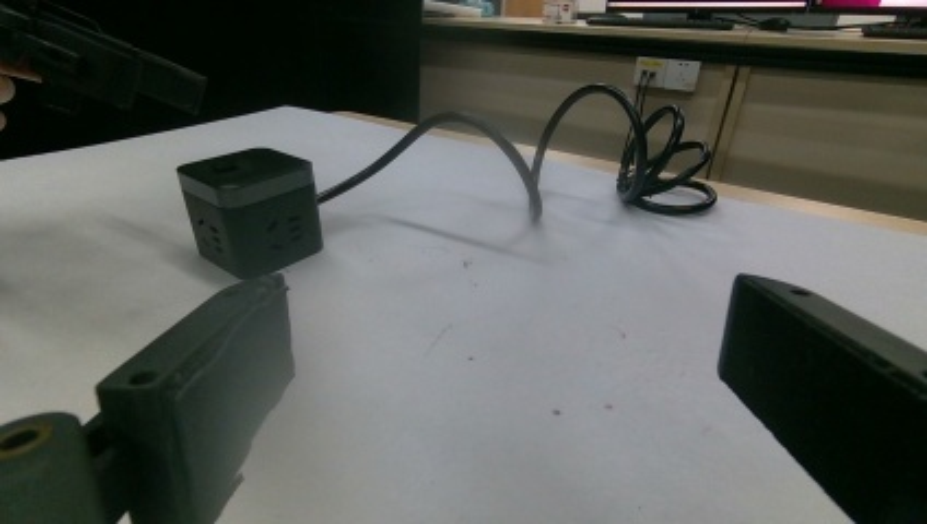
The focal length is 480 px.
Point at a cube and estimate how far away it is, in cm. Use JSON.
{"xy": [245, 206], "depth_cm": 25.1}
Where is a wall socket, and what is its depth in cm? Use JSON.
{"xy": [670, 73], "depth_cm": 131.6}
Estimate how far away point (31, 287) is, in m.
0.262
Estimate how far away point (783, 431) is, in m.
0.071
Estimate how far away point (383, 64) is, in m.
1.302
